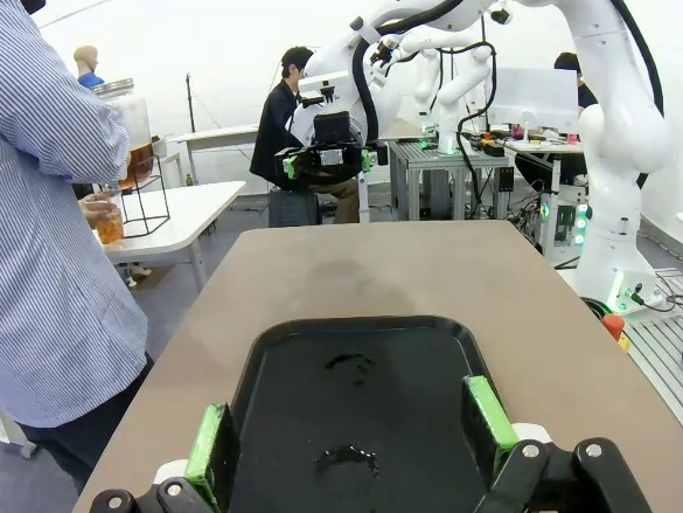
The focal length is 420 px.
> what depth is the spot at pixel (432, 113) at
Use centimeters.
About 278.9 centimeters.
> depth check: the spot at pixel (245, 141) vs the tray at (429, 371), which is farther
The spot at pixel (245, 141).
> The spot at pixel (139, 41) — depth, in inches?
About 133.7 inches.
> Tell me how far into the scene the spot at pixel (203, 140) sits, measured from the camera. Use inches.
About 127.8 inches.
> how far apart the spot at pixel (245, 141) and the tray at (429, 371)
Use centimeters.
About 322.0 centimeters.
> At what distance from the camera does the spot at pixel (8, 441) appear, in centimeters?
About 124.7 centimeters.
